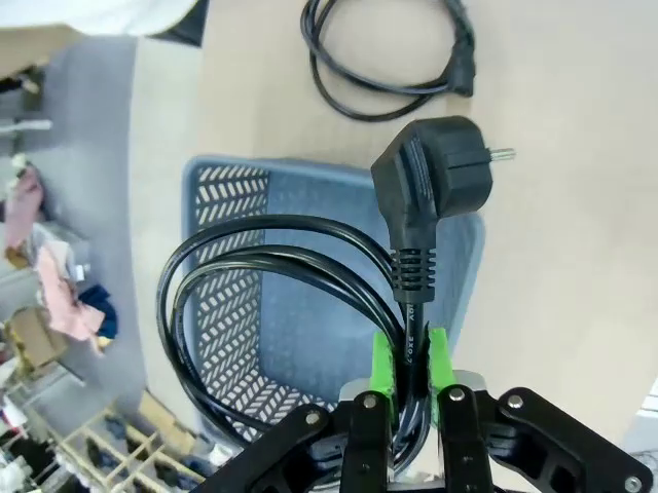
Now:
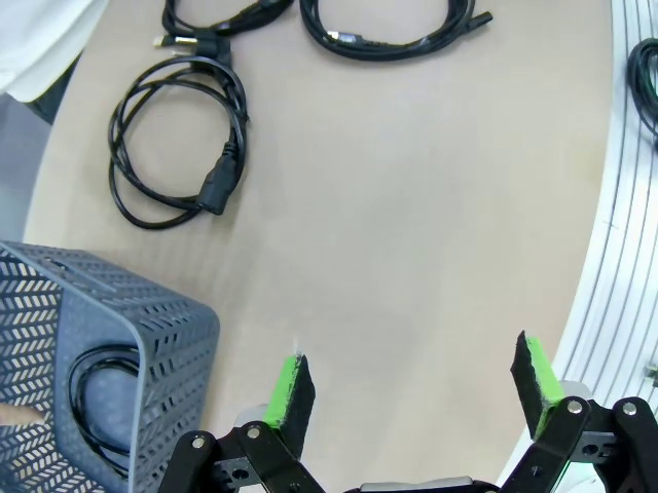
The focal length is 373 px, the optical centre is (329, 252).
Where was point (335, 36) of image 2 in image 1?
out of view
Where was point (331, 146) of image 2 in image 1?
[547, 32]
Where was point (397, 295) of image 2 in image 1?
[617, 163]
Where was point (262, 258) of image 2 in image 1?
[503, 135]
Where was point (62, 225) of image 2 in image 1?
[251, 136]
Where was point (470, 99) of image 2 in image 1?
out of view
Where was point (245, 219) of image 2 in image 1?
[480, 100]
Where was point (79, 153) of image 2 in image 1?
[257, 59]
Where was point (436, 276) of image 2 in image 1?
[643, 146]
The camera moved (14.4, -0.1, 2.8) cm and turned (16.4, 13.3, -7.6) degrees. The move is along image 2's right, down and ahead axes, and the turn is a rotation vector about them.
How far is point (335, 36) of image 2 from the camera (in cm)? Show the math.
Same point in image 1: out of view, so can't triangulate
Estimated depth ≈ 29.0 cm
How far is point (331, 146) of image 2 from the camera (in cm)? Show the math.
Same point in image 1: (547, 32)
Lens distortion: too large to triangulate
Estimated depth ≈ 30.5 cm
